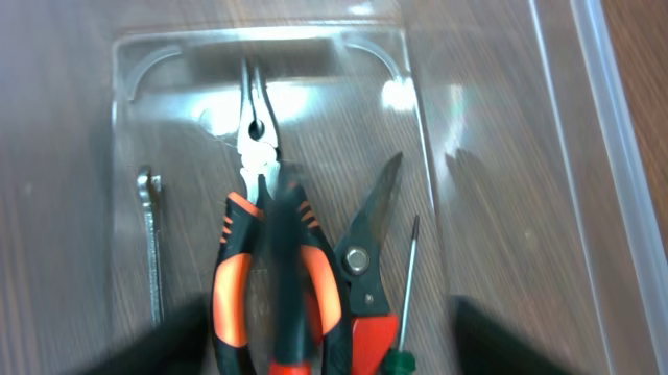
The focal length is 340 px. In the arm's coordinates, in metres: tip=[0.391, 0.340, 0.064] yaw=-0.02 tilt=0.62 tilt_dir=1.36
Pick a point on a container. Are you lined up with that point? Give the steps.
Container: at (472, 84)
Spot straight below the gripper: (316, 291)
Offset right in the image ≈ 0.092 m
Offset up in the image ≈ 0.110 m
Image right, in the arm's axes = (cos(yaw), sin(yaw)) = (cos(-0.02), sin(-0.02)) = (1.000, -0.020)
Image up, in the arm's axes = (-sin(yaw), cos(yaw)) = (0.020, 1.000)
Move = offset right × image right + offset up × image up = 0.092 × (1.000, -0.020) + 0.110 × (0.020, 1.000) = (0.094, 0.108) m
New position = tip + move = (0.391, 0.340) + (0.094, 0.108) = (0.485, 0.448) m
Distance to move = √(0.094² + 0.108²) = 0.143 m
Lined up (within 0.02 m)? 0.143 ≥ 0.02, so no
